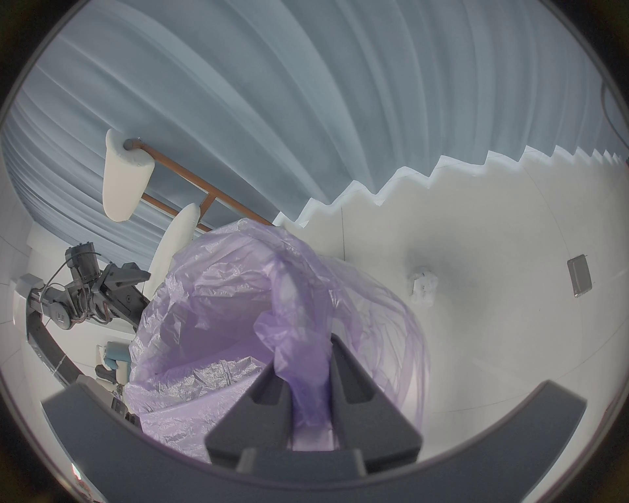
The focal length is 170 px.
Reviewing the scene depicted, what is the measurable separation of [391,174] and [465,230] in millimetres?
343

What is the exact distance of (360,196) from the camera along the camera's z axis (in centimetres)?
68.0

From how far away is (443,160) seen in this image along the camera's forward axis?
0.519 meters

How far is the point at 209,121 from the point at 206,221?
52.5cm

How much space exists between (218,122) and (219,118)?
0.049ft

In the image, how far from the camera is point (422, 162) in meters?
0.491

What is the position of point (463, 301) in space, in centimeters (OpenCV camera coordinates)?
(39.9, 13.1, 35.1)

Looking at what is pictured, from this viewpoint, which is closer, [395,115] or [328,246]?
[395,115]

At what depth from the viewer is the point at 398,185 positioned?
1.989 feet

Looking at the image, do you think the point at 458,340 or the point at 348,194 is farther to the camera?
the point at 348,194

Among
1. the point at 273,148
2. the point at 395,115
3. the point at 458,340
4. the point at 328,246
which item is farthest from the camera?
the point at 328,246

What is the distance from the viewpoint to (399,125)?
430 mm

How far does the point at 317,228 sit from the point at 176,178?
26.30 inches

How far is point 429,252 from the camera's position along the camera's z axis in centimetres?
46.0

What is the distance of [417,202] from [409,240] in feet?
0.514

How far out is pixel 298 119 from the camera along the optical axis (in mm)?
429

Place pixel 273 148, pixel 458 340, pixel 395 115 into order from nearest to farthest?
pixel 458 340, pixel 395 115, pixel 273 148

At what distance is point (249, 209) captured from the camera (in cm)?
70.2

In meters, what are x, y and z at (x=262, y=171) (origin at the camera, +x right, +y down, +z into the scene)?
(-0.198, -0.310, 0.594)

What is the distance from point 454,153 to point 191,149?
3.197ft

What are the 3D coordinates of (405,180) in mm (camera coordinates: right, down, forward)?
(368, -287, 597)

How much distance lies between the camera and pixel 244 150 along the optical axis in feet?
1.677

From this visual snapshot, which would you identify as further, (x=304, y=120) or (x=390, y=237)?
(x=390, y=237)
